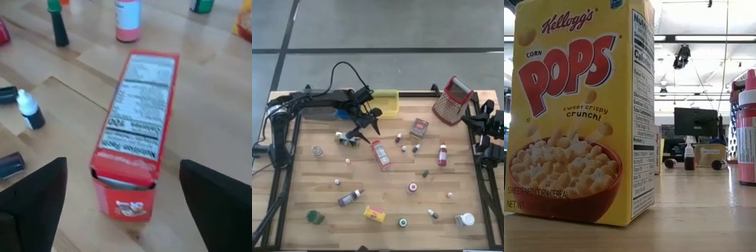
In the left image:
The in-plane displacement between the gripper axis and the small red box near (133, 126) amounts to one centimetre right and one centimetre up.
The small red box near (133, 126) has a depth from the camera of fifteen centimetres.
